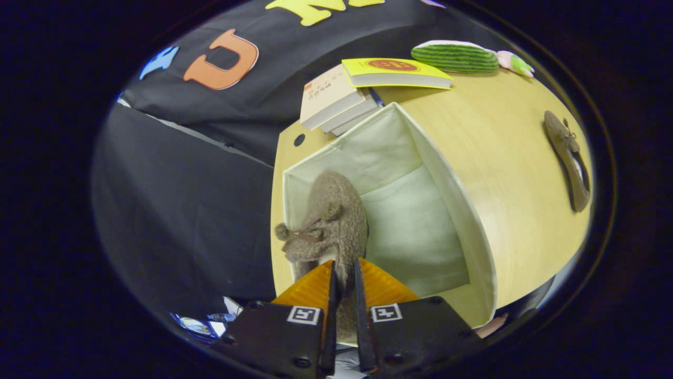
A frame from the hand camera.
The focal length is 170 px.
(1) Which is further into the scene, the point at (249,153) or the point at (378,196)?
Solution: The point at (249,153).
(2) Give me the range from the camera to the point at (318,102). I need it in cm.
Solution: About 37.1cm.
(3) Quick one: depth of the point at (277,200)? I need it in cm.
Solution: About 49.1cm.
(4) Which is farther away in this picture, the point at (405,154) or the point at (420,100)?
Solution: The point at (420,100).
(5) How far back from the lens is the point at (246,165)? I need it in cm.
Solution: About 79.1cm.
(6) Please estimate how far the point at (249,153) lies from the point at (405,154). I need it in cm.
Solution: About 85.4cm.
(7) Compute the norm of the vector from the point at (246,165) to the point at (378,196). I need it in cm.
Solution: About 76.1cm.
